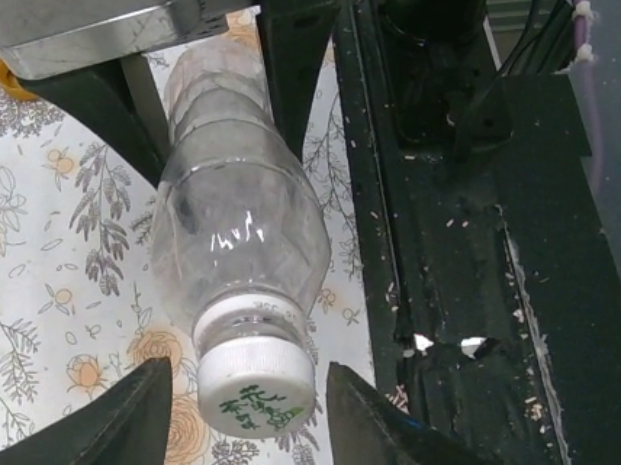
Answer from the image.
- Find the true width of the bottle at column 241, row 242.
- approximately 5.5 centimeters
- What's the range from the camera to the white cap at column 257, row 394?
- approximately 13.7 centimeters
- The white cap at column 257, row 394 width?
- approximately 2.8 centimeters
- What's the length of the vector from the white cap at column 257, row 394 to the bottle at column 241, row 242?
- approximately 4.7 centimeters
